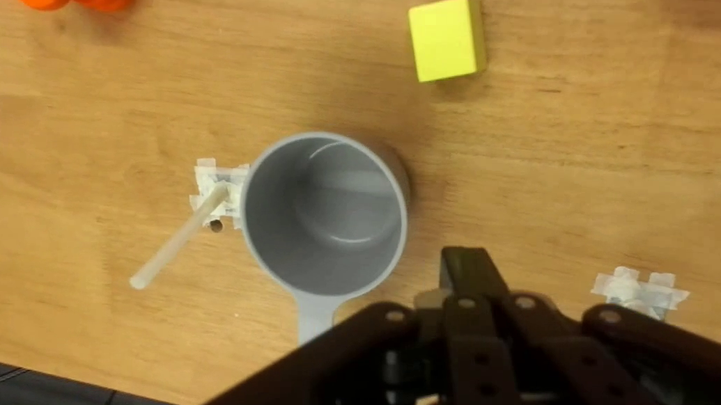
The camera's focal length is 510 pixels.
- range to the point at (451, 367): 9 centimetres
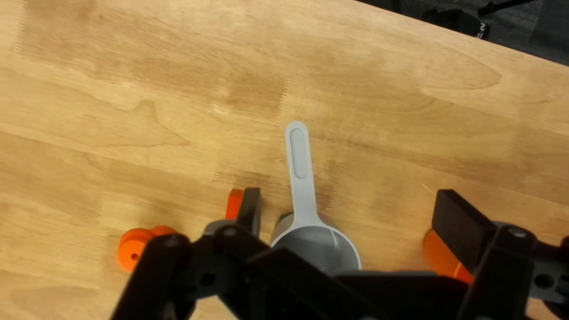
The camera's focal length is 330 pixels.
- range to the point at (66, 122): 34 centimetres
